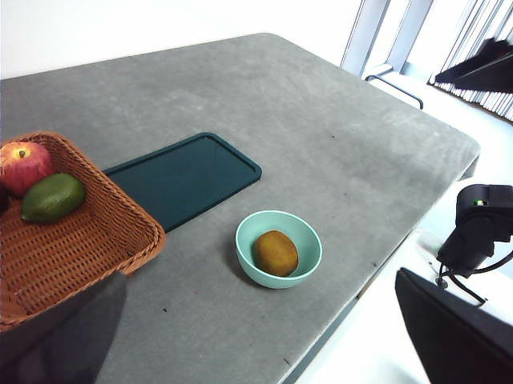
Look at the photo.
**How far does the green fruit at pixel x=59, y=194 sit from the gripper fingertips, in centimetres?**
44.1

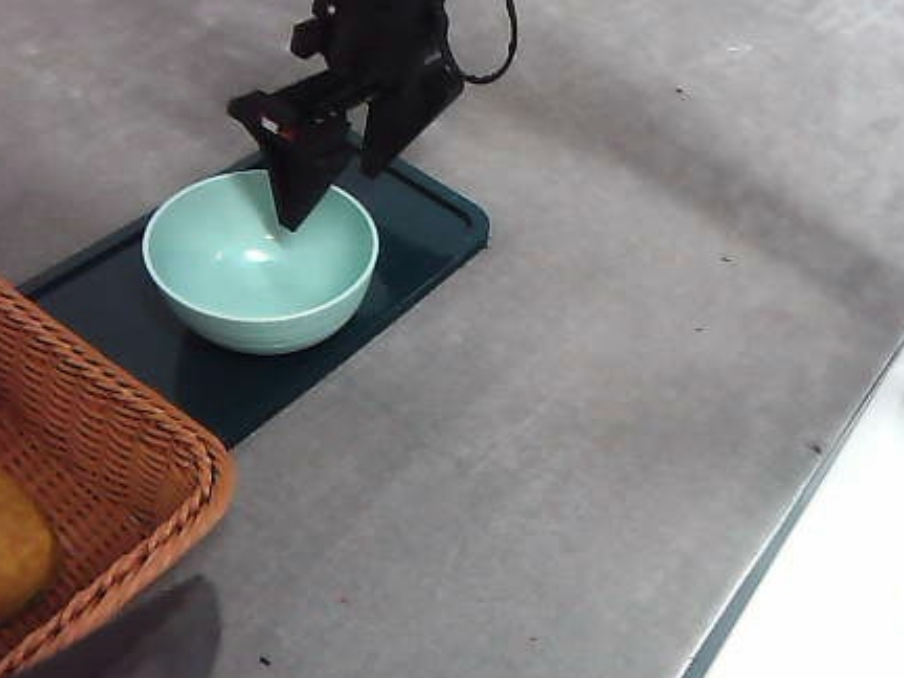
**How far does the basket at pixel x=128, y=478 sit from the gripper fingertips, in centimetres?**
38.7

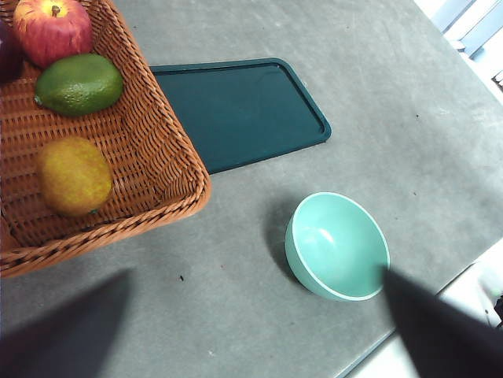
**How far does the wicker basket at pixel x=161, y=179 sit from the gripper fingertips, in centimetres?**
25.9

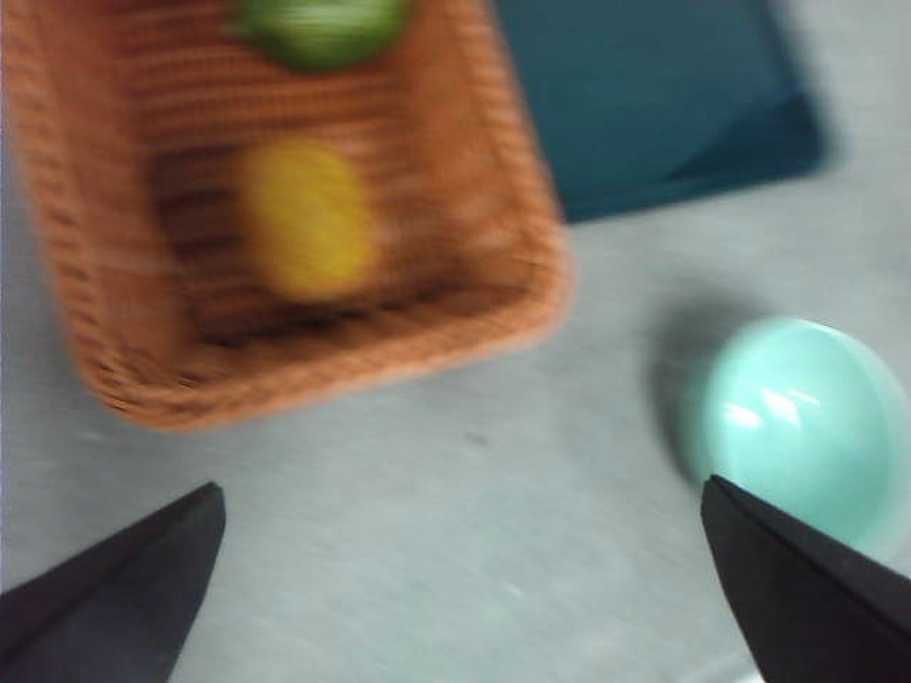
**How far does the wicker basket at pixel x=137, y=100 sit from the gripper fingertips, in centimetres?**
26.5

